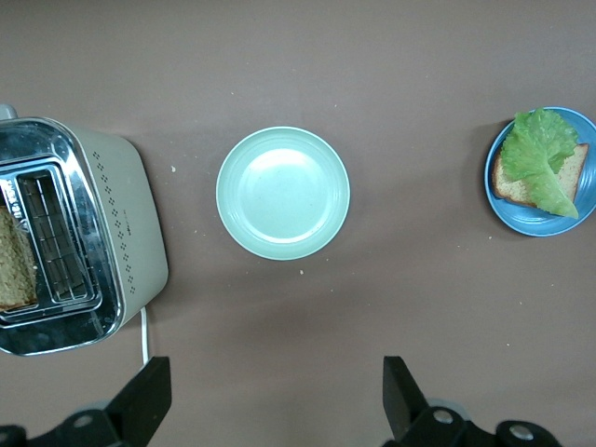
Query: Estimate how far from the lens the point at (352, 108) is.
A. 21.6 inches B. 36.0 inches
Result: A.
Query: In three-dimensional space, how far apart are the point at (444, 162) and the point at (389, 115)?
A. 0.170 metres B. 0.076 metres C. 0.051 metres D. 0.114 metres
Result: D.
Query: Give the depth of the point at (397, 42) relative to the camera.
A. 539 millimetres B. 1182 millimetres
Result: A.
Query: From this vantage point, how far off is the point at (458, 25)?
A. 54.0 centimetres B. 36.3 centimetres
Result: A.
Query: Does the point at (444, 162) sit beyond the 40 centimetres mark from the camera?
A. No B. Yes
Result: B.
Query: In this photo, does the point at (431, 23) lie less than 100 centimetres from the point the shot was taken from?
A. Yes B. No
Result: A.
